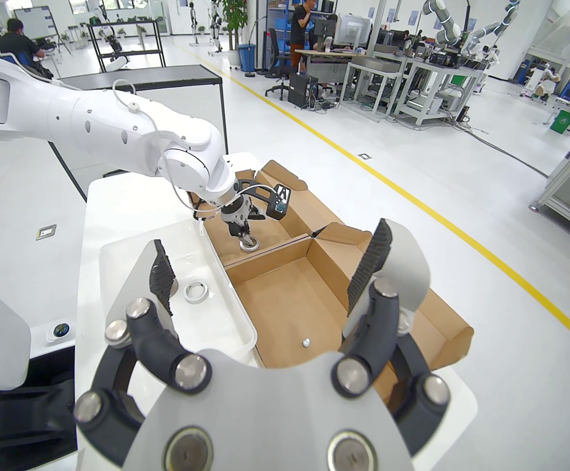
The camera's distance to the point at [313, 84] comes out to 325 centimetres.
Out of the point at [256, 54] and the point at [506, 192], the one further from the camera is the point at [256, 54].
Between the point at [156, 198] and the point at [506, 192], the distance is 315 centimetres.
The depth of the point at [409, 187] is 201 centimetres.
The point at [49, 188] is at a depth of 179 centimetres.
